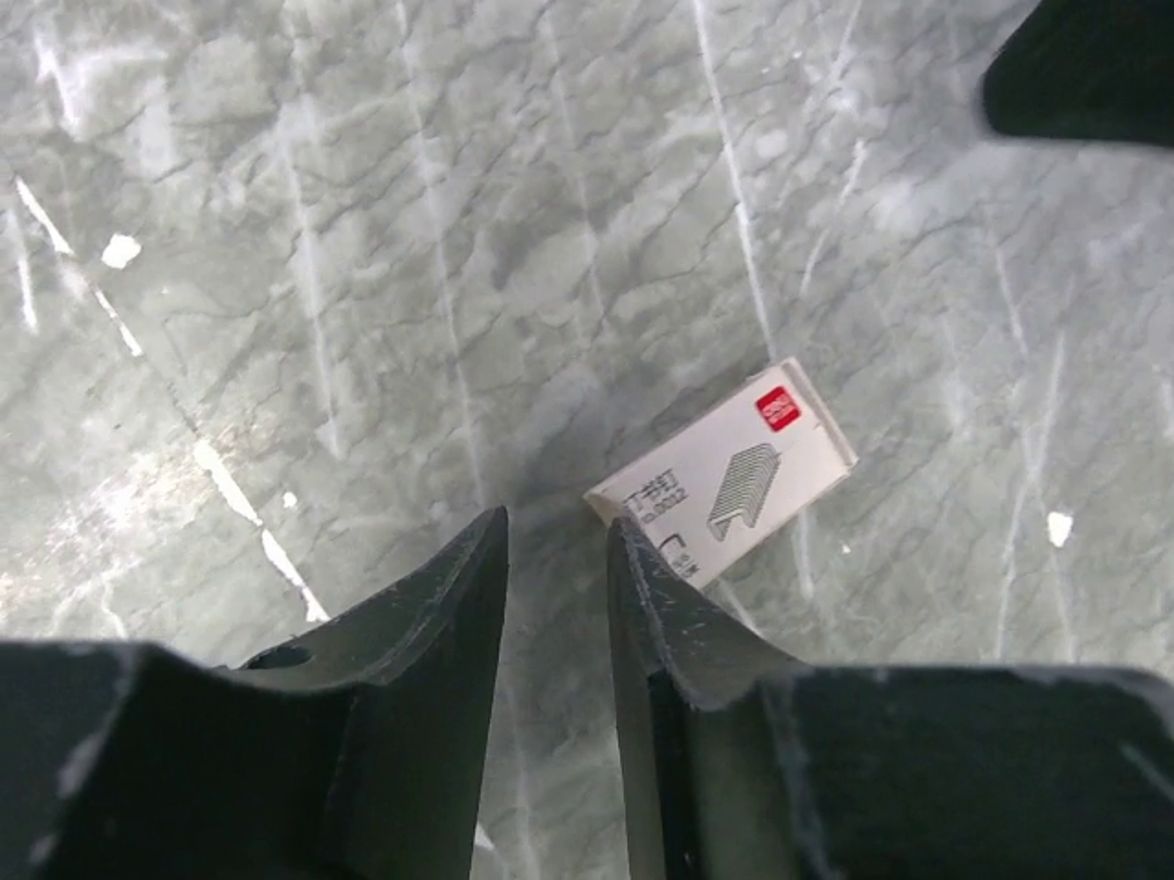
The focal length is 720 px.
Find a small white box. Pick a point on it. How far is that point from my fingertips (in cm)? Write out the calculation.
Where the fingertips would meet: pixel (556, 530), depth ≈ 14.9 cm
Small white box: pixel (723, 484), depth ≈ 15.8 cm
Forward = object depth - fingertip depth = 15.8 - 14.9 = 0.9 cm
Right of the fingertips ≈ 3.6 cm
Down from the fingertips ≈ -0.9 cm
Distance = √(forward² + right² + down²) = √(0.9² + 3.6² + (-0.9)²) = 3.8 cm
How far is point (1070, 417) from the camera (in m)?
0.203
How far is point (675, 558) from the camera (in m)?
0.155
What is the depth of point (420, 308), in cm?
16.0
